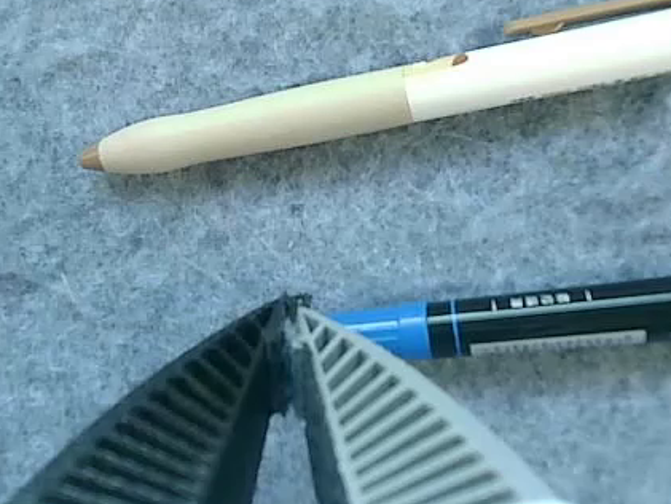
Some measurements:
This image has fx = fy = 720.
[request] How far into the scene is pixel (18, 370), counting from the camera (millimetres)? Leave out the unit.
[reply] 151
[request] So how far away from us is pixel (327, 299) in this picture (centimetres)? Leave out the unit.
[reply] 13.8
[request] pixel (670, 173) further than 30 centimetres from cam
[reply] no
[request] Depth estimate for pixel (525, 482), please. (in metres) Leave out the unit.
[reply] 0.086
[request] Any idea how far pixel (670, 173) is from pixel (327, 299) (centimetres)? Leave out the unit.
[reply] 6.4
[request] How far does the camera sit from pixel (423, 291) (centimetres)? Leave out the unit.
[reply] 13.4
